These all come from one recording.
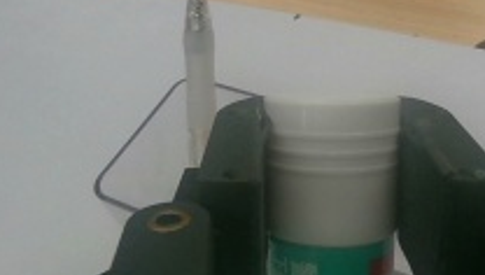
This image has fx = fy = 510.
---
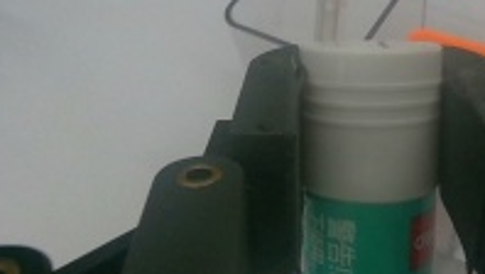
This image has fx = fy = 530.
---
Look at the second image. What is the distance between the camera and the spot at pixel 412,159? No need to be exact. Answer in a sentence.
It's roughly 91 mm from the lens.
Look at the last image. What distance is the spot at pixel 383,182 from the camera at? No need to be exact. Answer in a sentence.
It's about 91 mm away.
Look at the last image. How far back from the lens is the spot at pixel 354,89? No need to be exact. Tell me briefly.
Roughly 90 mm from the viewpoint.
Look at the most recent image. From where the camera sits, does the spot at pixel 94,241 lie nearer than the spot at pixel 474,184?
no
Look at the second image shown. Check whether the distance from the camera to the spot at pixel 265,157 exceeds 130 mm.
no
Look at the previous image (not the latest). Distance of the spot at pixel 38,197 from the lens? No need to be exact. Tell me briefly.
Around 318 mm.
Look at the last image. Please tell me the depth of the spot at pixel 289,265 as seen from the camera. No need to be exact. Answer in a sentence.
The depth is 82 mm.
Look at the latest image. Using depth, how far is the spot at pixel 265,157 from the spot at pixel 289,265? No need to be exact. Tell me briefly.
18 mm or so.
